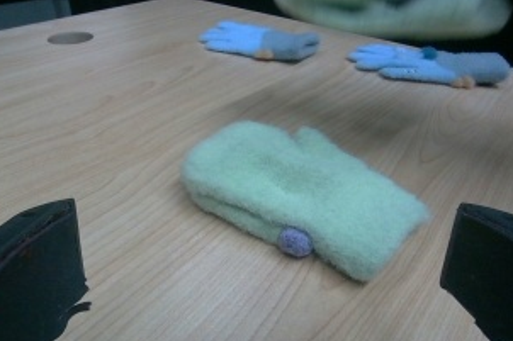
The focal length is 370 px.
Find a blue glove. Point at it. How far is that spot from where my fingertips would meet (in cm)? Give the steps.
Where the fingertips would meet: pixel (261, 223), depth ≈ 11.2 cm
Blue glove: pixel (247, 39), depth ≈ 38.5 cm
Ahead = object depth - fingertip depth = 38.5 - 11.2 = 27.3 cm
Right of the fingertips ≈ 1.2 cm
Down from the fingertips ≈ -17.6 cm
Straight-line distance = √(ahead² + right² + down²) = √(27.3² + 1.2² + (-17.6)²) = 32.5 cm
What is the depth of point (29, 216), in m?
0.077
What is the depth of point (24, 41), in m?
0.399
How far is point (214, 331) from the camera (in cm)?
13.8
